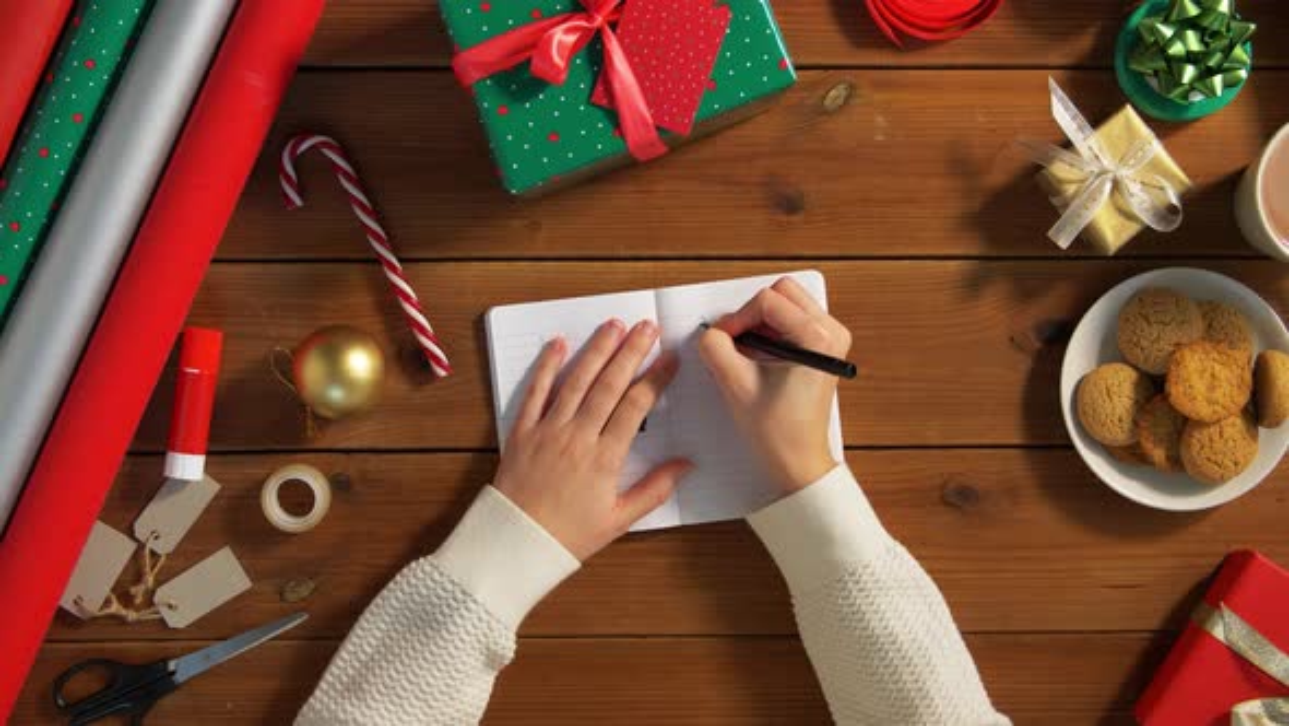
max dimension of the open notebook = 258 millimetres.
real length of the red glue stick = 101 millimetres.
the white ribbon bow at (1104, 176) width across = 97 millimetres.
